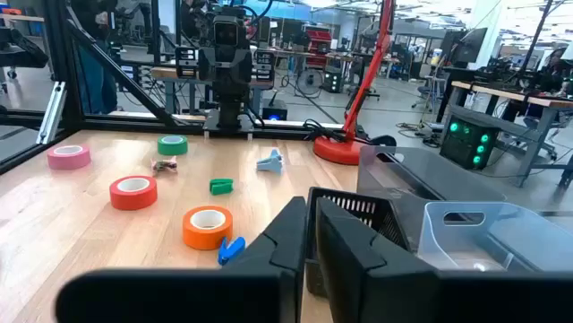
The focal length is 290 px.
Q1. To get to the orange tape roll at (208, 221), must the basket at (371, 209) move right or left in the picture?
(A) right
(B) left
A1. (B) left

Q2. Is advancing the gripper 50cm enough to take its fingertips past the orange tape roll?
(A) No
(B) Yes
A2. (B) Yes

